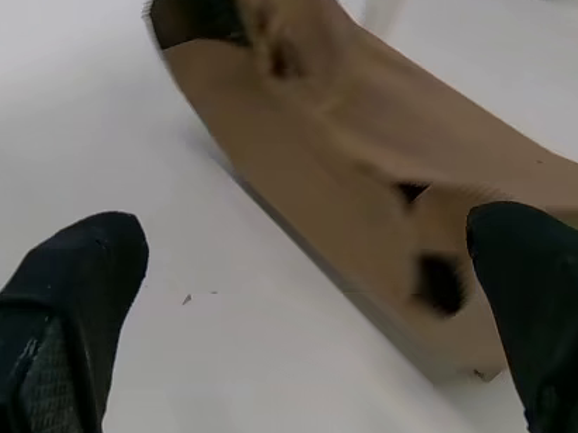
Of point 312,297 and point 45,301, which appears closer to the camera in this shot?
point 45,301

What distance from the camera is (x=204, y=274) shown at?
11.38 inches

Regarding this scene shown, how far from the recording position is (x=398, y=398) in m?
0.26

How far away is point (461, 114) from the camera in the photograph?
25.3 cm

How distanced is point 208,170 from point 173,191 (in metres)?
0.03

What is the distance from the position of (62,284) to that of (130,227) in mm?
26

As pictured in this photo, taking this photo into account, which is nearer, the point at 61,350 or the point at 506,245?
the point at 61,350

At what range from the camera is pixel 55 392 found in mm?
65

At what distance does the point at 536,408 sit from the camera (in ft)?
0.27

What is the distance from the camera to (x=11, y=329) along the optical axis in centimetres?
6.2

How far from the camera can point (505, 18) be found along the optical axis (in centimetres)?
50.0

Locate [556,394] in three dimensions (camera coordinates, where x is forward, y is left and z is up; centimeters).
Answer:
(7.6, -3.5, -2.3)

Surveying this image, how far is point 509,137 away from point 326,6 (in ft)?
0.33

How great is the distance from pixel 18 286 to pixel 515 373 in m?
0.07

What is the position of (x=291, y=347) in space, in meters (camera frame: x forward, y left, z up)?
(0.269, -0.001, -0.062)

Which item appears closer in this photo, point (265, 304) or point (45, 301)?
point (45, 301)

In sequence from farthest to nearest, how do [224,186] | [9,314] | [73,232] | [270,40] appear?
[224,186]
[270,40]
[73,232]
[9,314]

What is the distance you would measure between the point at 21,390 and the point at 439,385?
0.24 metres

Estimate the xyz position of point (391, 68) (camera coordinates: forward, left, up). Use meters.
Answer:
(0.264, -0.049, 0.071)

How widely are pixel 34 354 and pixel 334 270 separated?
246mm

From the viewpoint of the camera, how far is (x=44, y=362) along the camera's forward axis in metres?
0.06

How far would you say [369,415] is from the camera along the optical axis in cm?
25.4

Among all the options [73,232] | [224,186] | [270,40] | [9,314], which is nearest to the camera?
[9,314]
